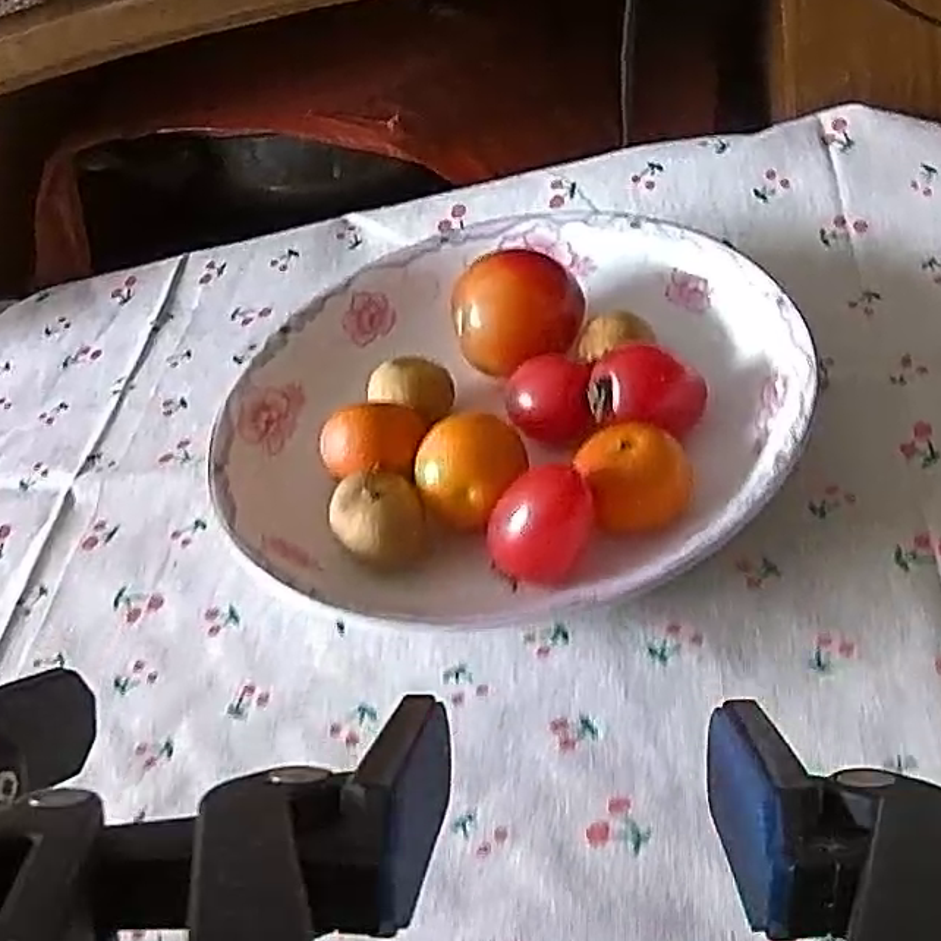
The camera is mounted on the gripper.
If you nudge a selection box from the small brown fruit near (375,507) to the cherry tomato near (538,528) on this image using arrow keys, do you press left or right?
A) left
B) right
B)
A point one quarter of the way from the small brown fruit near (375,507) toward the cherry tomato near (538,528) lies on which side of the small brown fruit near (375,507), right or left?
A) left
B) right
B)
